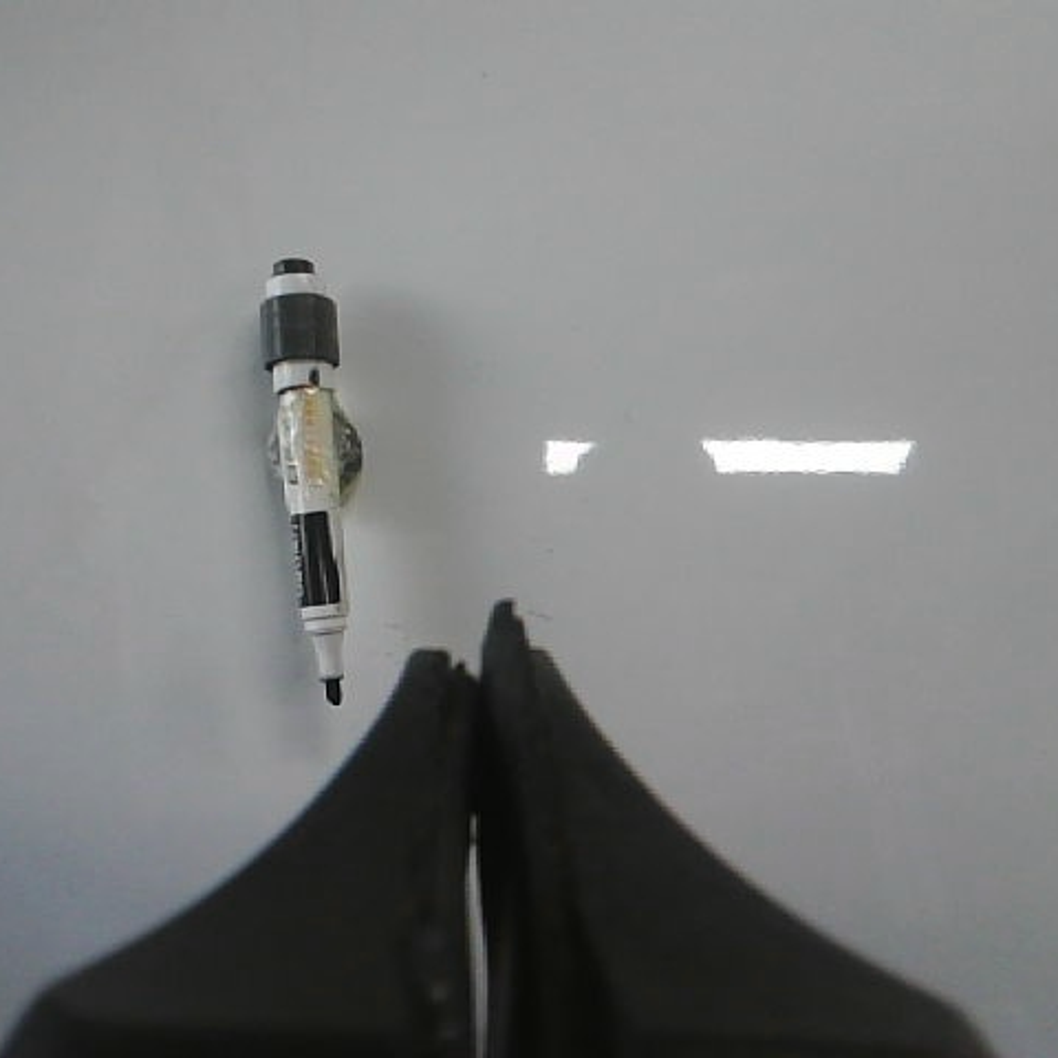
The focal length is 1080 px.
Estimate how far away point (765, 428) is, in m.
0.361
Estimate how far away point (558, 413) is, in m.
0.362
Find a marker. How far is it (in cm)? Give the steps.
Location: (298, 314)
Opposite edges: (294, 258), (325, 691)
Size in the image = sqrt((325 - 294)^2 + (691 - 258)^2) = 434 px
True size ≈ 13.6 cm
Distance from the camera = focal length * true size / size in the image = 1080 * 13.6 / 434 = 33.8 cm
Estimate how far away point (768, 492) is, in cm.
35.9
